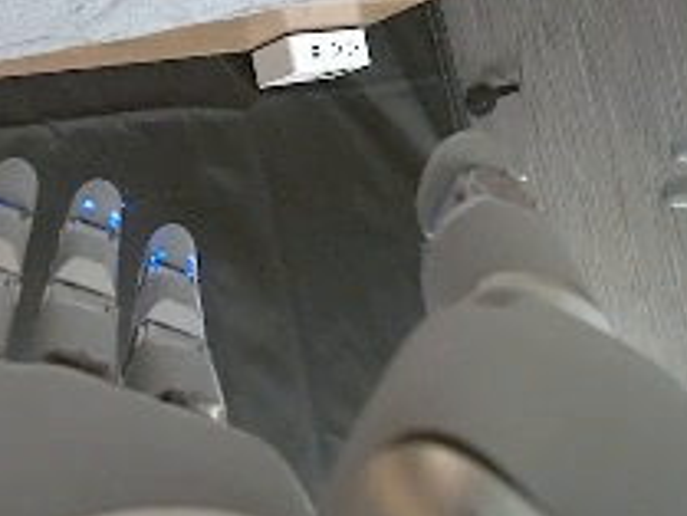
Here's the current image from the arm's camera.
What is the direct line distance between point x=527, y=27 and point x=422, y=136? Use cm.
110.4
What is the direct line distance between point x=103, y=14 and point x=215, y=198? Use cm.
33.9
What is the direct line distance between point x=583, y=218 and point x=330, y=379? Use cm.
135.0
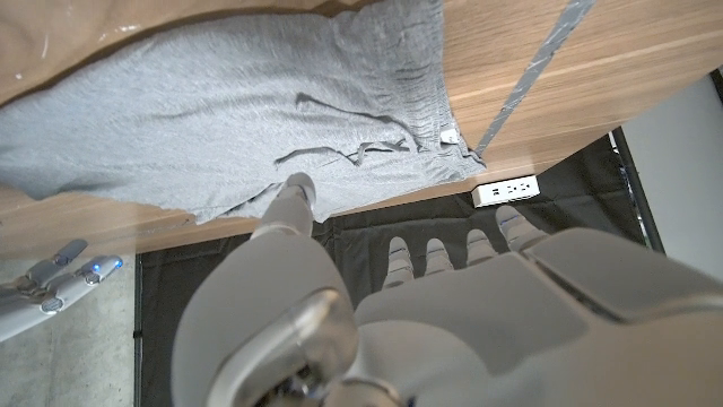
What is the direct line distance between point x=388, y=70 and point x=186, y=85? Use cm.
14.7
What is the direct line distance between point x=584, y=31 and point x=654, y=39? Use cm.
8.0
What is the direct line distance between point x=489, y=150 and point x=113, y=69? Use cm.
45.3
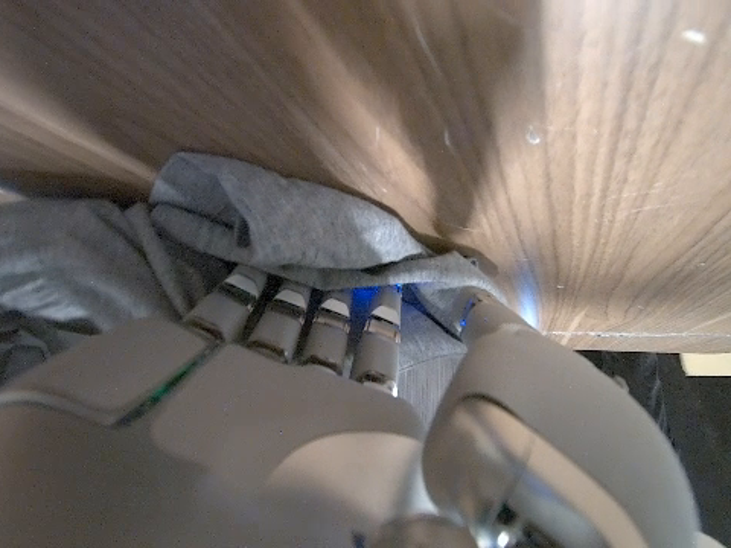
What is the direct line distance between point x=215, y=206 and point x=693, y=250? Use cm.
24.6
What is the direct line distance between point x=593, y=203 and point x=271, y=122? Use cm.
13.3
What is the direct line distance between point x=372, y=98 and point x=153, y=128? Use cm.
7.2
